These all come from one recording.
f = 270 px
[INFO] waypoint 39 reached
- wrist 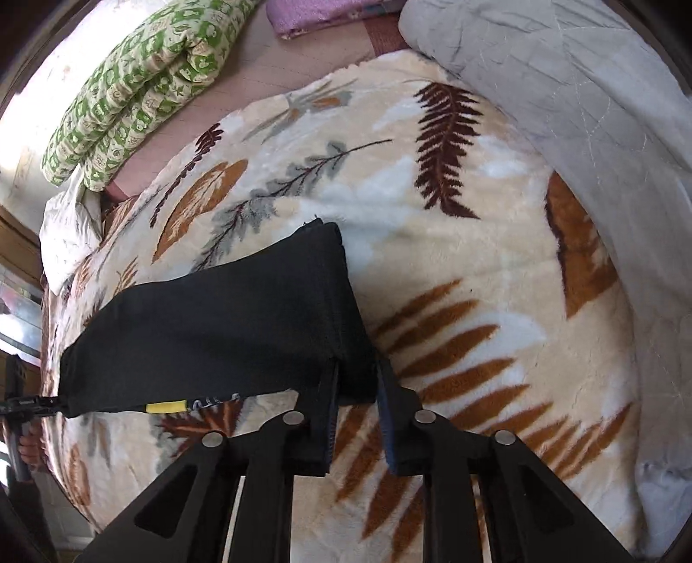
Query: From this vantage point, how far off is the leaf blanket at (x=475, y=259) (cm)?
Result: 13.5 centimeters
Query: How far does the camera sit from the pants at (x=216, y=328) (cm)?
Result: 15.9 centimeters
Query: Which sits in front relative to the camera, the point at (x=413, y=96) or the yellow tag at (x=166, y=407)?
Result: The yellow tag at (x=166, y=407)
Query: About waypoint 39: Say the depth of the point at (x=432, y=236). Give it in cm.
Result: 14.9 centimeters
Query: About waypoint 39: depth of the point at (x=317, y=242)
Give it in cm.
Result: 15.0 centimeters
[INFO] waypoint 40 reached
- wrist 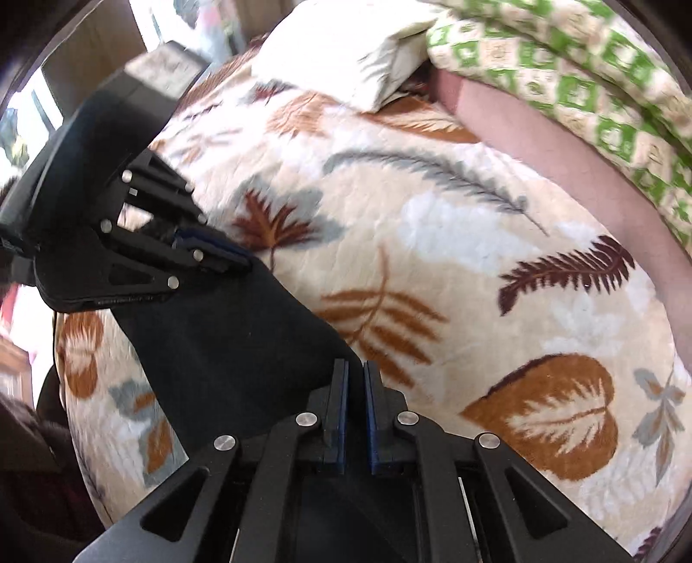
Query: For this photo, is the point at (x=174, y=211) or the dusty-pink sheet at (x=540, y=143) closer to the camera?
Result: The point at (x=174, y=211)
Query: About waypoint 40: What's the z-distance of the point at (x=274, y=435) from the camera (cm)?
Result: 6.4 centimeters
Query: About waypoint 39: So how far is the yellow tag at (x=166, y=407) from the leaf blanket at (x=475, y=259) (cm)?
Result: 24.4 centimeters
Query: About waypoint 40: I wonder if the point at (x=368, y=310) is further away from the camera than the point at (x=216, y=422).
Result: Yes
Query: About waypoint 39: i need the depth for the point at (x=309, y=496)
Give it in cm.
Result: 10.9 centimeters
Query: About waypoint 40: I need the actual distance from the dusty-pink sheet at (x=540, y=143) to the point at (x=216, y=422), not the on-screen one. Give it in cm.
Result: 41.9 centimeters
